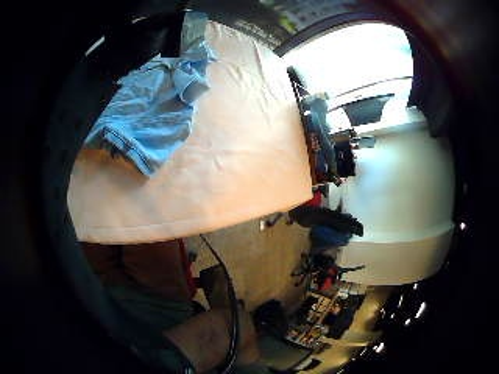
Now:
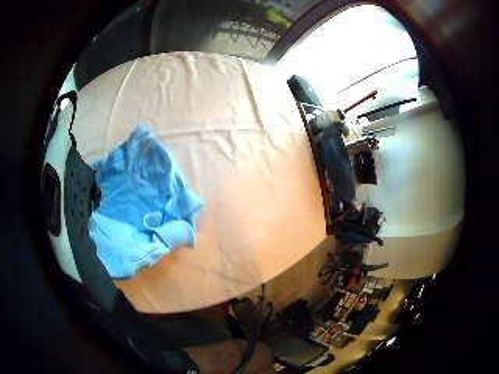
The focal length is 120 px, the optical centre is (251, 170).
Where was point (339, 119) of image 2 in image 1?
[324, 98]
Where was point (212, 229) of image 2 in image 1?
[206, 124]
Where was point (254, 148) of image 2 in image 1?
[256, 86]
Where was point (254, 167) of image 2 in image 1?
[255, 96]
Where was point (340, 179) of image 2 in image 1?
[325, 150]
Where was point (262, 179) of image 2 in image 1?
[260, 108]
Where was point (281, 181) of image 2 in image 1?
[276, 119]
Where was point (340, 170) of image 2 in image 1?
[323, 143]
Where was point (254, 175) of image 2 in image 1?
[254, 101]
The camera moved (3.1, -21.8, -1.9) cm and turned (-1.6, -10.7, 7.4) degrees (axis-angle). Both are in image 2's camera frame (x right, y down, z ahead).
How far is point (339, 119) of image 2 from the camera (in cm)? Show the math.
Match in image 1: (324, 98)
Lens distortion: too large to triangulate
Depth by eye: about 48.0 cm
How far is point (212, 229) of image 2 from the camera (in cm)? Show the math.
Match in image 1: (206, 124)
Lens distortion: too large to triangulate
Depth by eye: about 24.4 cm
